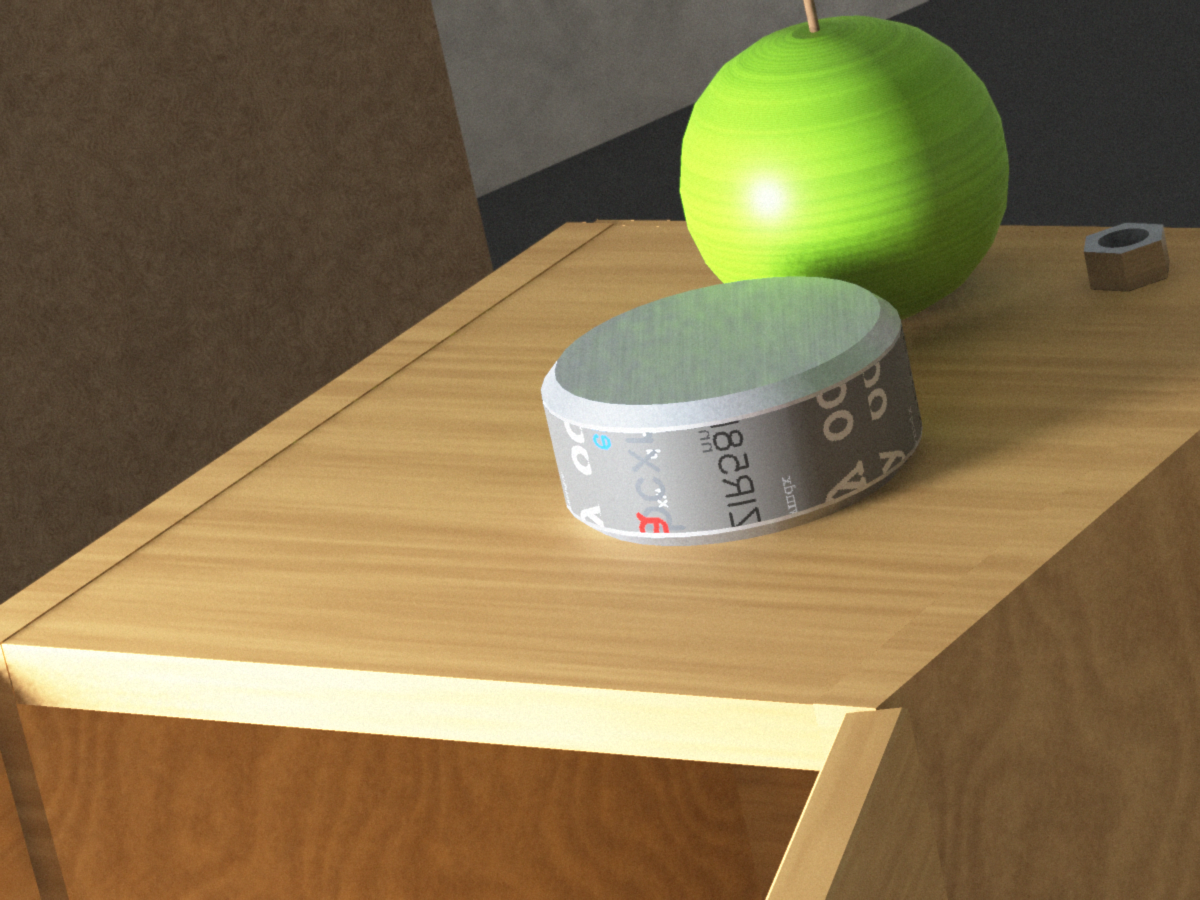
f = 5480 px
Give the depth of the surface at (198, 441) relative to the camera. Use metres. Tell me briefly.
Maybe 3.98m.
What's the distance from my viewpoint to the surface at (720, 875)? Use metres. Tell me briefly.
Looks like 1.53m.
Does the camera see the surface at (539, 178) from a shorter distance than the nut at pixel (1126, 257)? (Y/N)
N
How much distance separates the camera from the can at pixel (732, 411)? Use metres. Answer in a sentence.
The depth is 1.23m.
